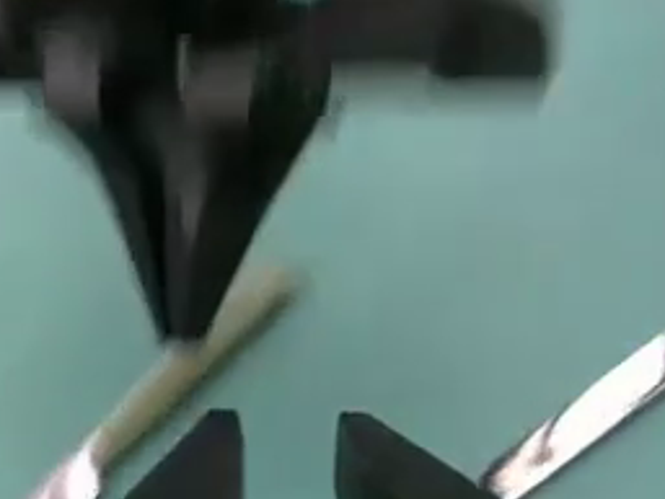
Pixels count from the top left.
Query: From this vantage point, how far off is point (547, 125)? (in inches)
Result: Approx. 15.2 in
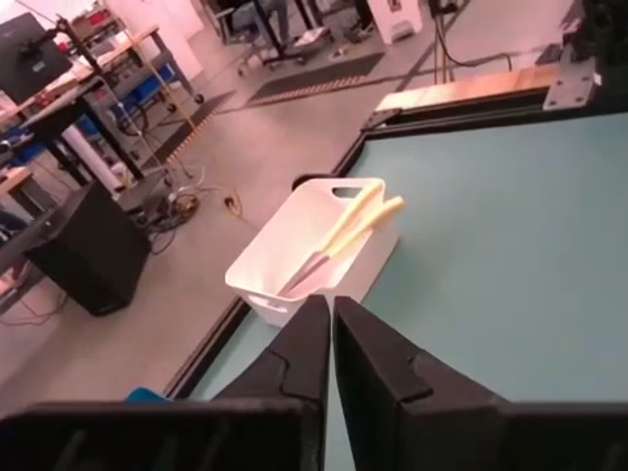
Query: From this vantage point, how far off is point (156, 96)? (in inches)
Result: Approx. 173.3 in
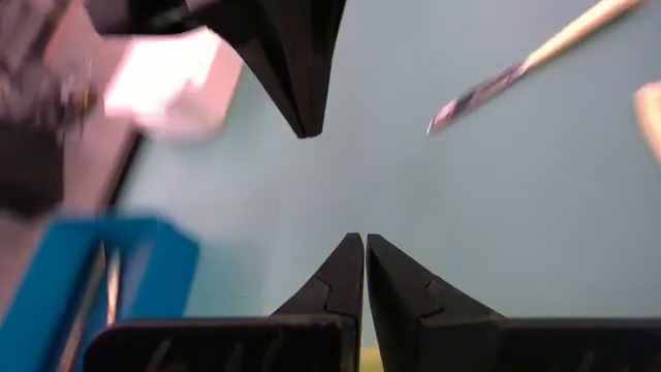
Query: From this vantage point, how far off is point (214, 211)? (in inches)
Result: Approx. 15.5 in
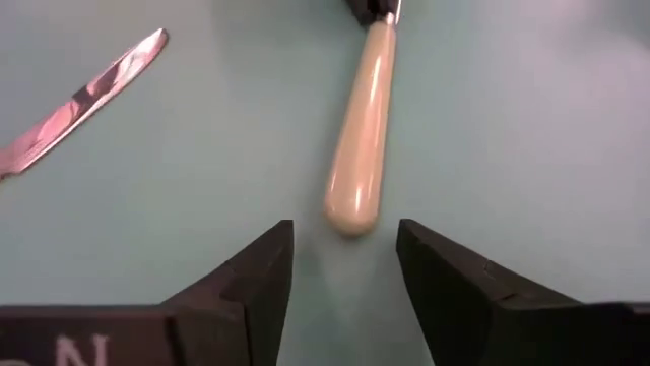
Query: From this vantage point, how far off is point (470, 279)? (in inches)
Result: Approx. 2.7 in
